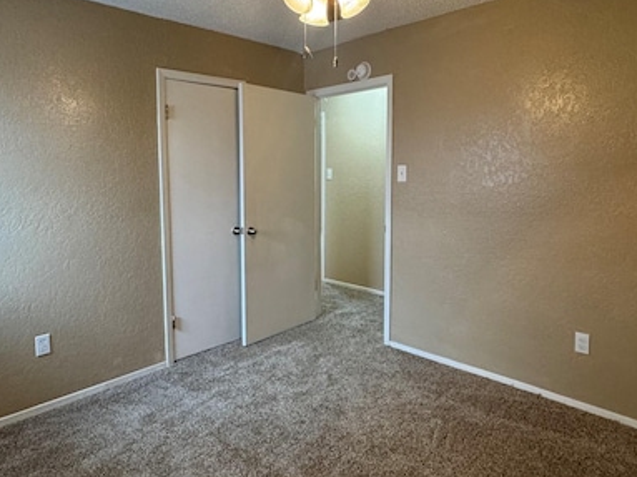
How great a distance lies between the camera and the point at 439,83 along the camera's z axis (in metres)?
2.79

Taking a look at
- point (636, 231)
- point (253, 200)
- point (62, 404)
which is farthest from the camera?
point (253, 200)

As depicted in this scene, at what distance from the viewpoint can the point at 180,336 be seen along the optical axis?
312cm

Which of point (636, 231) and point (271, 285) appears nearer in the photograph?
point (636, 231)

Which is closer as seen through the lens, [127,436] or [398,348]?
[127,436]

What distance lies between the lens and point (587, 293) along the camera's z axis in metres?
2.37

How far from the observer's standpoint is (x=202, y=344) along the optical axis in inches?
128

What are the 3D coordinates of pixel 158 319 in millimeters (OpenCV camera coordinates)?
(-1093, 542, 2967)

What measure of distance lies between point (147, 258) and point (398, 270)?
5.87 feet

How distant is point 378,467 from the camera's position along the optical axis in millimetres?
2033

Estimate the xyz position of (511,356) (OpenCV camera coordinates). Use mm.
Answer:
(1219, 728, 2722)

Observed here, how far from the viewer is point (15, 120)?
2.24m

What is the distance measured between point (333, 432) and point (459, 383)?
0.97 metres

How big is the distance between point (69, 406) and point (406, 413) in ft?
6.43

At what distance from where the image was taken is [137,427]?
7.77 feet

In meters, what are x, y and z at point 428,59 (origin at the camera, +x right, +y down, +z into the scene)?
(0.76, -1.26, 2.82)

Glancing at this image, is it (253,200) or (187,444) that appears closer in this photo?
(187,444)

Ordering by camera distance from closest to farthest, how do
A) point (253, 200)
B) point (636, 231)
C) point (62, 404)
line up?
point (636, 231) → point (62, 404) → point (253, 200)

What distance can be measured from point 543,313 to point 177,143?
2.61 meters

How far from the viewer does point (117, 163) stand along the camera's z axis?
2647 mm

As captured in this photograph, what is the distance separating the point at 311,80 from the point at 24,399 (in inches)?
117

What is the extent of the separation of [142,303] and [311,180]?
1.66 metres

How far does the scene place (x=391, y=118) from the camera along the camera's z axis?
3.08m
